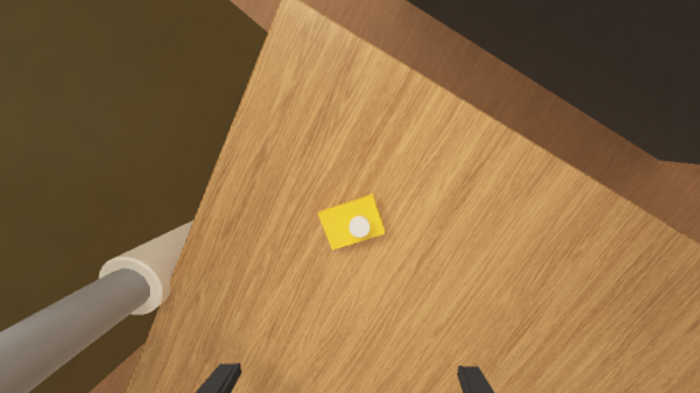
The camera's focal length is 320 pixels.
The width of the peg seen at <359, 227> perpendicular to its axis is 2.7 cm.
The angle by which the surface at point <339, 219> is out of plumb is 90°.
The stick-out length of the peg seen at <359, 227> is 0.8 cm.
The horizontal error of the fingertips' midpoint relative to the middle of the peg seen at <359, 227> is 3.2 cm.
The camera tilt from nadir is 13°.
